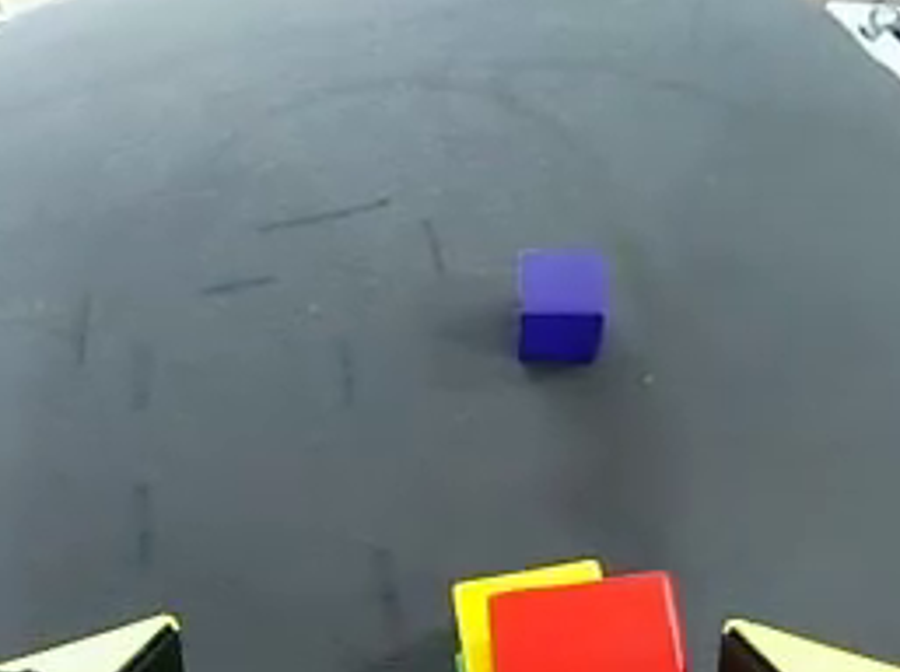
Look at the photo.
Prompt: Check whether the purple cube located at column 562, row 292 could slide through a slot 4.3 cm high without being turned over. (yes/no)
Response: Yes.

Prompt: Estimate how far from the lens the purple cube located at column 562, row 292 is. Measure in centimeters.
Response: About 26.7 cm.

